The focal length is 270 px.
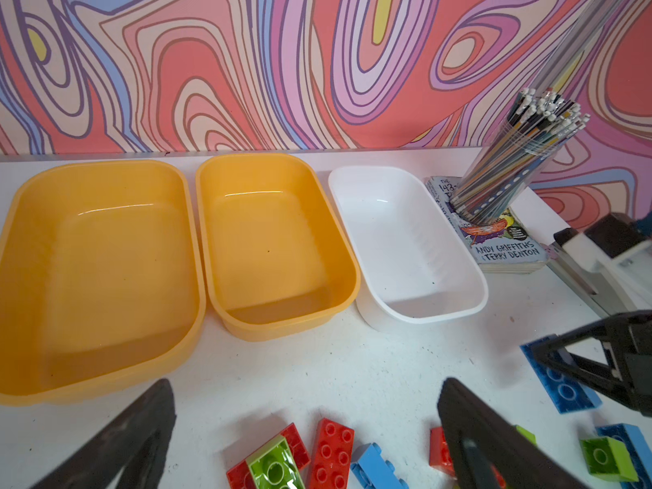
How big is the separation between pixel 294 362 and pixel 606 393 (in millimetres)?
275

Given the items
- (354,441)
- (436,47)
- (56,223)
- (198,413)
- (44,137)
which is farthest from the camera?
(436,47)

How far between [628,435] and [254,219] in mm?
497

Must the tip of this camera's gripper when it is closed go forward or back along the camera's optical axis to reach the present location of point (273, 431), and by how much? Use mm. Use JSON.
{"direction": "forward", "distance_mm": 166}

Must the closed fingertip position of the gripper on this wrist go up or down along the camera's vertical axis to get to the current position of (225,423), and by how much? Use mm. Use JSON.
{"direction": "down", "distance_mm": 108}

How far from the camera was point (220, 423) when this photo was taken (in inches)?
9.92

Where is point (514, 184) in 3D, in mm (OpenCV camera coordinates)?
(286, -87, 439)

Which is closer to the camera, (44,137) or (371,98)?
(44,137)

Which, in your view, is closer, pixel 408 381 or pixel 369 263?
pixel 408 381

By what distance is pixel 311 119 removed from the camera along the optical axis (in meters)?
0.533

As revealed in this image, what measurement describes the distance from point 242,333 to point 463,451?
0.219 meters

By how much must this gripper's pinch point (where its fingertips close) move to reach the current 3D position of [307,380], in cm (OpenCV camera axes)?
(-1.3, 8.6, 20.0)

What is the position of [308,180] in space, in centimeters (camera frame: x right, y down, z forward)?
(-2.7, -8.9, 40.4)

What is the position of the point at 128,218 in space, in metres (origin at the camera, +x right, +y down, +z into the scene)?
(-0.263, -0.033, 0.344)

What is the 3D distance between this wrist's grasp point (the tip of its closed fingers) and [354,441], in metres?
0.225

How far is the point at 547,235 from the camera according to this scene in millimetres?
568

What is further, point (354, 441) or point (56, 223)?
point (56, 223)

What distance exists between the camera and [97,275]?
0.965ft

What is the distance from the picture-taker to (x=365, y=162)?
56.6cm

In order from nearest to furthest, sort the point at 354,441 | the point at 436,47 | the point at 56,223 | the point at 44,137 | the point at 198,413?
the point at 198,413 < the point at 354,441 < the point at 56,223 < the point at 44,137 < the point at 436,47

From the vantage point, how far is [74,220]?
1.048ft

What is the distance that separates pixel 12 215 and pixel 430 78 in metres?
0.674

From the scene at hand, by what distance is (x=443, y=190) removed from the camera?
0.536m

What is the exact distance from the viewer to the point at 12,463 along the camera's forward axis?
20.0 centimetres

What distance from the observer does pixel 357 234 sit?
435 mm

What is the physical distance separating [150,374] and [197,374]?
0.146ft

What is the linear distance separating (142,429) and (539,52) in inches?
34.06
